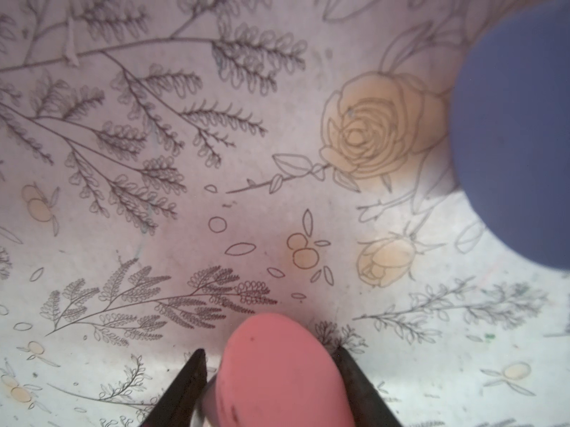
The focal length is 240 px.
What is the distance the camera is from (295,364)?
7.4 cm

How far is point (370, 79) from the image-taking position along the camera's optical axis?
63 millimetres

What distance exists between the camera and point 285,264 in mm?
82

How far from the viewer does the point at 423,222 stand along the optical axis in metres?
0.074

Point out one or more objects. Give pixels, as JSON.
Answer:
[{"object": "small pink hourglass", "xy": [279, 373]}]

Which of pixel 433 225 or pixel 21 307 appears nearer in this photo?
pixel 433 225

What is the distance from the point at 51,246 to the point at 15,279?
0.028m

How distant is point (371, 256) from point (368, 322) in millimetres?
25

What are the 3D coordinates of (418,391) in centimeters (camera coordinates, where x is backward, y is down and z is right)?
(-9.6, 6.7, 5.3)

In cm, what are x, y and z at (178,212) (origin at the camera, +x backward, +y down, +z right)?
(-7.9, 0.0, -3.6)

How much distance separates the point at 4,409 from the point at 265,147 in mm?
209

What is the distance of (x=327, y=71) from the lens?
0.208 ft

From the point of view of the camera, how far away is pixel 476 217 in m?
0.073

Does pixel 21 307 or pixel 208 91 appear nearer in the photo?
pixel 208 91

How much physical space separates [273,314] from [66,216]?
83mm

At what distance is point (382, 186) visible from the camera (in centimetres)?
7.2

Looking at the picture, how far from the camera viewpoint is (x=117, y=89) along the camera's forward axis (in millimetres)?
68
